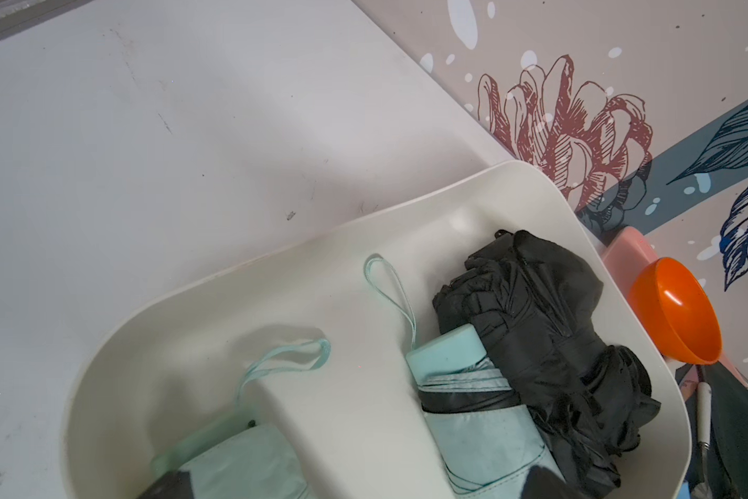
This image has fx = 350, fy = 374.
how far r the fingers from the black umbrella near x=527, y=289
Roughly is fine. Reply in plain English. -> 218mm.
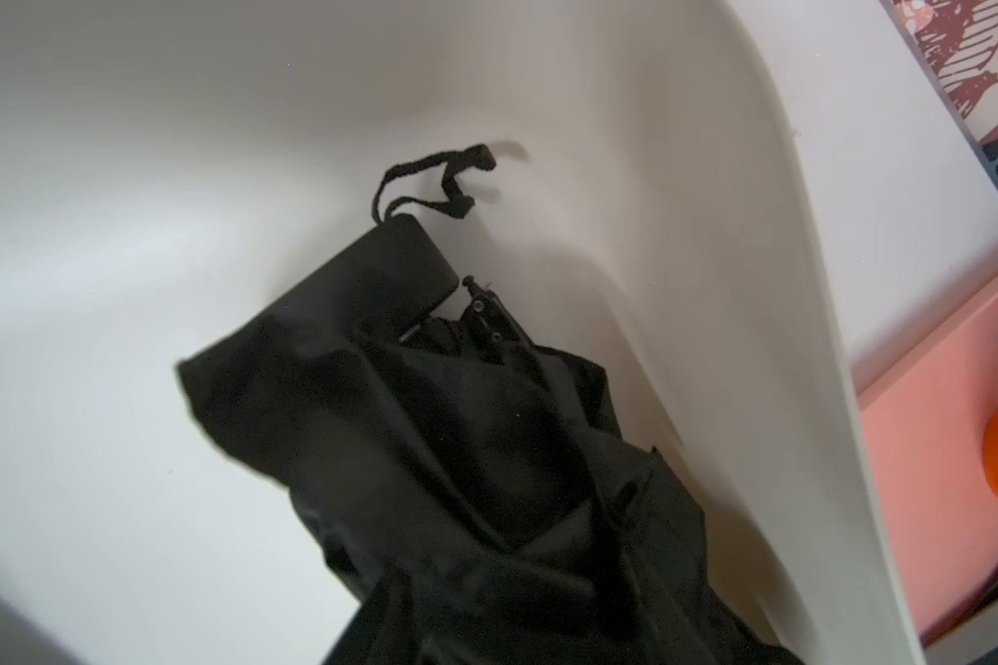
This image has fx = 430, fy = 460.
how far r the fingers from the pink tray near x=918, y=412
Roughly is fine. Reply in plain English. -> 209mm.
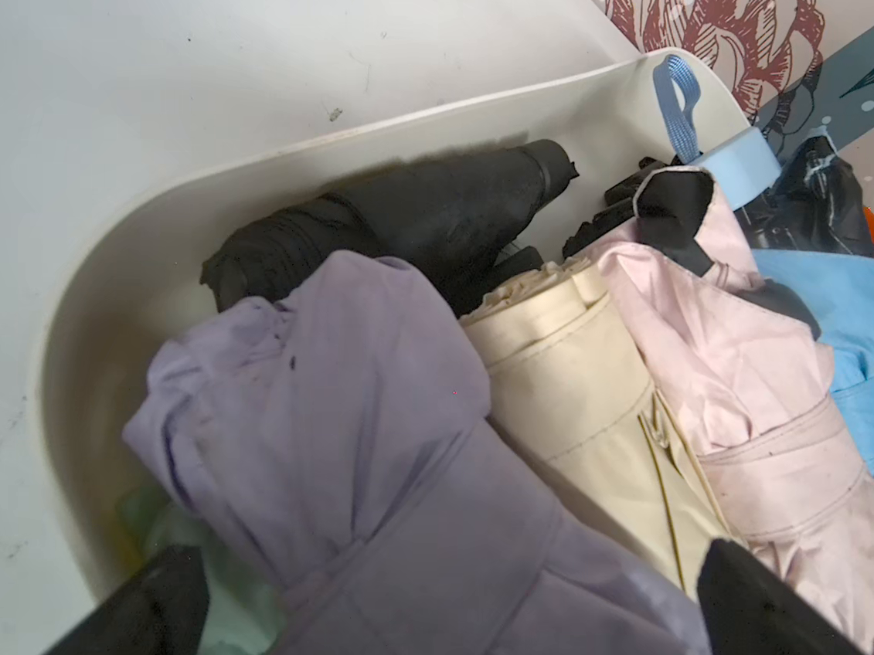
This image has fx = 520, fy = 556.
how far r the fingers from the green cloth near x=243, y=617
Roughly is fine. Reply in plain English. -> 60mm.
